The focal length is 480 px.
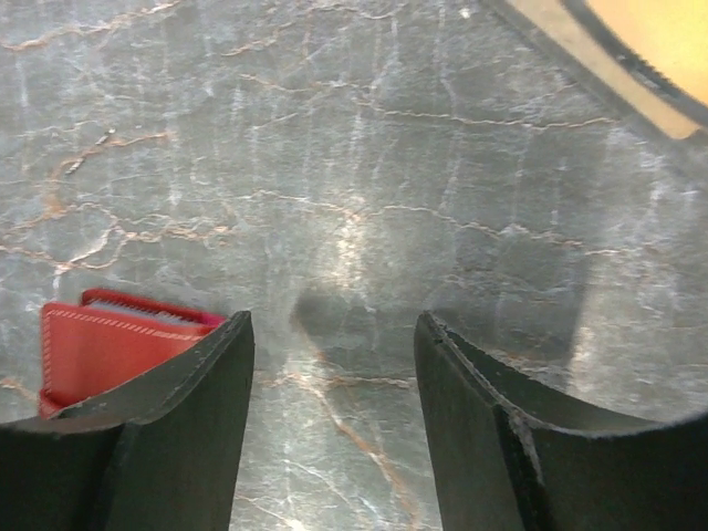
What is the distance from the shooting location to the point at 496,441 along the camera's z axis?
75 mm

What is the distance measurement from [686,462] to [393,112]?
0.433ft

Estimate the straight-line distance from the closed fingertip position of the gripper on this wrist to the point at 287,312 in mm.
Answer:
26

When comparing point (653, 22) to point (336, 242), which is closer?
point (653, 22)

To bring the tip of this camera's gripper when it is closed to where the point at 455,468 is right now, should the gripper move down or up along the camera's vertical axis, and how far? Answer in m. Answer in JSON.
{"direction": "down", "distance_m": 0.026}

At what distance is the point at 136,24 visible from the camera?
18.3 centimetres

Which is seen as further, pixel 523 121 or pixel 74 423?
pixel 523 121

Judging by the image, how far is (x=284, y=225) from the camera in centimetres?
16.8

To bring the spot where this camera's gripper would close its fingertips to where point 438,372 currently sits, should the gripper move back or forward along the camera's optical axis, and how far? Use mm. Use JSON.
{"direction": "back", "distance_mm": 33}

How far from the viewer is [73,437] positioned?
4.9cm

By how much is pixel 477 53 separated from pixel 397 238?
61mm

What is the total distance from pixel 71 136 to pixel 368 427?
0.169 metres

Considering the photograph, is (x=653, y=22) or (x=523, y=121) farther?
(x=523, y=121)

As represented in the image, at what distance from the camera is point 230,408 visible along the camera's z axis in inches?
4.49

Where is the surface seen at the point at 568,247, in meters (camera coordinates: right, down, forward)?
(0.062, -0.005, 0.140)

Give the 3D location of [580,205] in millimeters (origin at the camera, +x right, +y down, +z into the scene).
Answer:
(64, -17, 138)

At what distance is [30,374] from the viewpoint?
0.212 metres

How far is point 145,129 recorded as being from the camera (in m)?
0.184

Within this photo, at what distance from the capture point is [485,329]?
14.8 cm

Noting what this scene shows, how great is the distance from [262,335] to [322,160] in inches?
2.59

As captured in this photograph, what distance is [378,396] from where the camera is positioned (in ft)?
0.525

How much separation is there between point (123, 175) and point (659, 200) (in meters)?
0.186

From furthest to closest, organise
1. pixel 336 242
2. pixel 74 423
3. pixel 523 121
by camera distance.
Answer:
pixel 336 242 > pixel 523 121 > pixel 74 423

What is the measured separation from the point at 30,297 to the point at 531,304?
20.9cm

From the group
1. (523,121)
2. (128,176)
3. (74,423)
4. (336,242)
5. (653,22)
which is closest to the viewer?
(74,423)

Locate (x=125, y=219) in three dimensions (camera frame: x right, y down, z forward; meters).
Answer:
(-0.092, -0.019, 0.190)

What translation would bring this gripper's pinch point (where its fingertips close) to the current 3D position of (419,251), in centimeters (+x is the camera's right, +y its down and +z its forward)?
(2.7, -2.2, 0.4)
